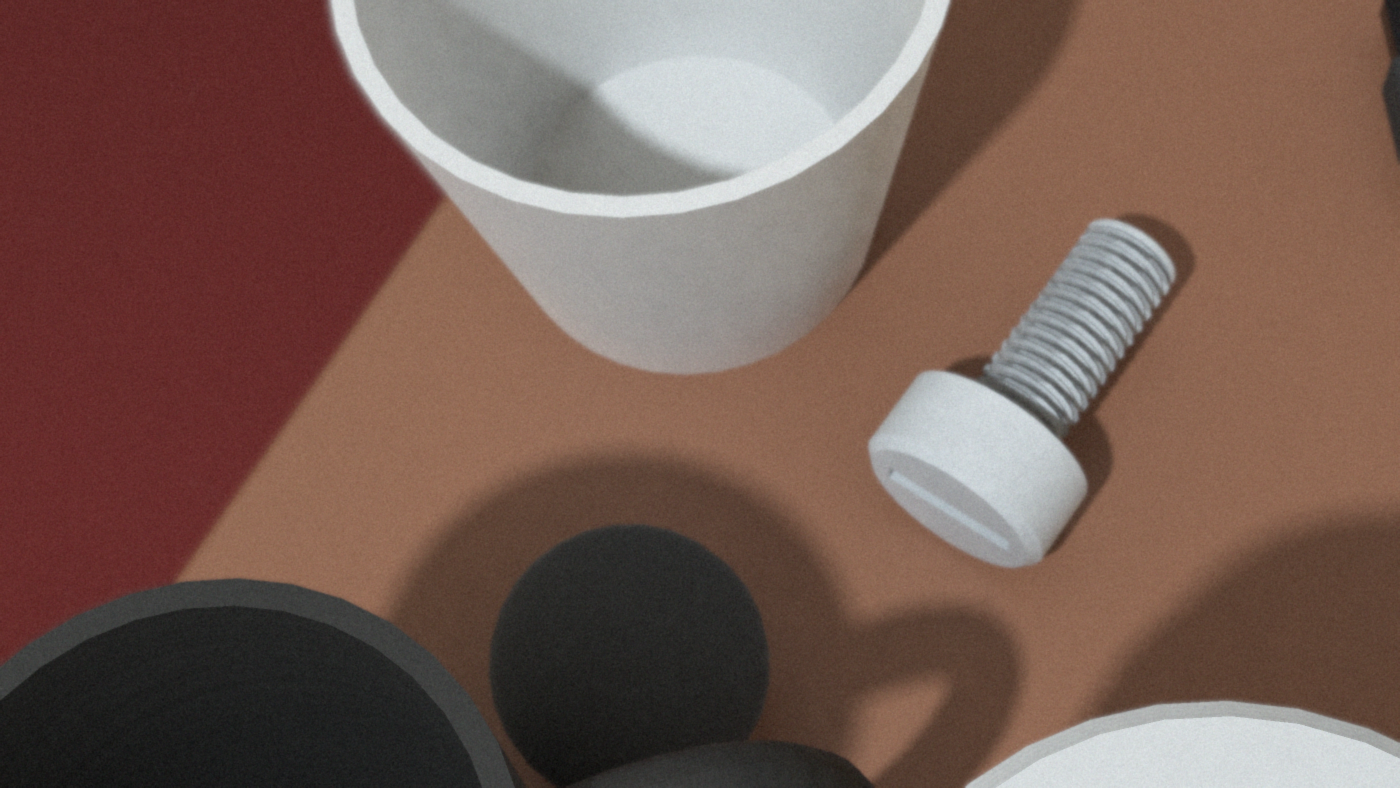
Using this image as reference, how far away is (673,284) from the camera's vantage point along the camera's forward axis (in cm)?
32.0

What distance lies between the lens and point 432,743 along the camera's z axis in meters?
0.269

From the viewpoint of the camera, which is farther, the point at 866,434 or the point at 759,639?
the point at 866,434

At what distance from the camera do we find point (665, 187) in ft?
1.233

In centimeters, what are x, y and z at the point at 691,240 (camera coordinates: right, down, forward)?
(-0.1, -2.0, 30.2)

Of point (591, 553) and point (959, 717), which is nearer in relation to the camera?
point (591, 553)

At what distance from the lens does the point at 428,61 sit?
0.338m

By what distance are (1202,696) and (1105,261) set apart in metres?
0.066

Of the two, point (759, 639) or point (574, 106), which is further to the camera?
point (574, 106)

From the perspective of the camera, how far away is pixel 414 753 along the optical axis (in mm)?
280

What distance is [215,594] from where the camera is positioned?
23.6 centimetres

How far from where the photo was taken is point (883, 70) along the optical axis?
34.7cm

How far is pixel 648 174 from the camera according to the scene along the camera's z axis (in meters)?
0.377

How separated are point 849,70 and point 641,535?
89mm

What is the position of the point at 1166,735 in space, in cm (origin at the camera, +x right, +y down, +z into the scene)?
(4.1, 3.0, 20.3)

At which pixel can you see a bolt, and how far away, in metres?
(1014, 416), 0.326 metres

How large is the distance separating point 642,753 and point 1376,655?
0.111 meters

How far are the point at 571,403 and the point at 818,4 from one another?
2.92 inches
